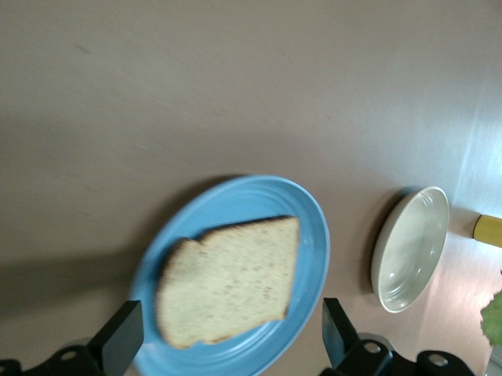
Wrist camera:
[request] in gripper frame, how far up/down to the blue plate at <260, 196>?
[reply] up: 4.9 centimeters
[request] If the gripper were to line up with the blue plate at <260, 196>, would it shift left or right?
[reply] right
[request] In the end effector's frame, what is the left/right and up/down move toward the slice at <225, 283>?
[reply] left: 1.3 centimeters, down: 2.4 centimeters
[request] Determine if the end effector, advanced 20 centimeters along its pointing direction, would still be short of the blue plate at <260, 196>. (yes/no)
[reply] no
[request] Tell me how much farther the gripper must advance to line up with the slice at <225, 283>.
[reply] 9.1 centimeters
